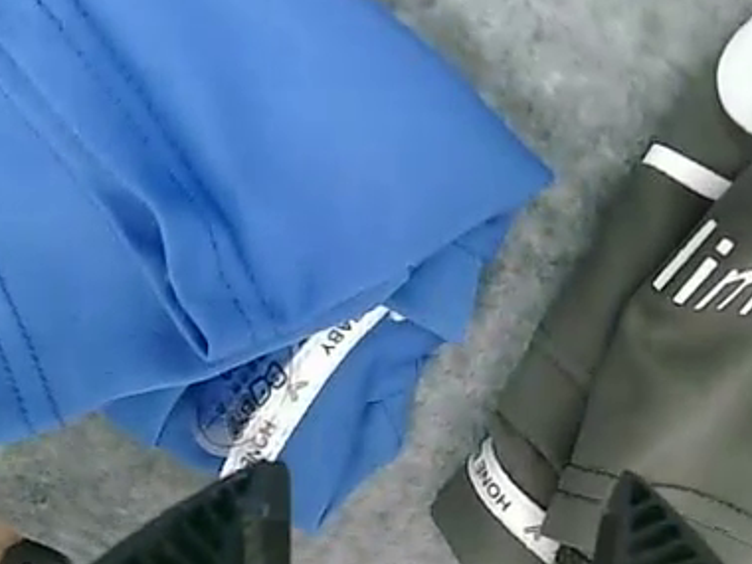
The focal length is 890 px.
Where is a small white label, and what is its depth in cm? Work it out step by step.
Location: (521, 515)
Opposite edges: (473, 453), (553, 562)
Span in the image = √((553 - 473)² + (562 - 453)²) = 135 px
Physical span ≈ 3.2 cm
Distance = focal length · physical span / span in the image = 890 · 3.2 / 135 = 21.1 cm
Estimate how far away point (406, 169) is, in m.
0.179
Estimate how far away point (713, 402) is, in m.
0.210
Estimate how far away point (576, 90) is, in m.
0.202
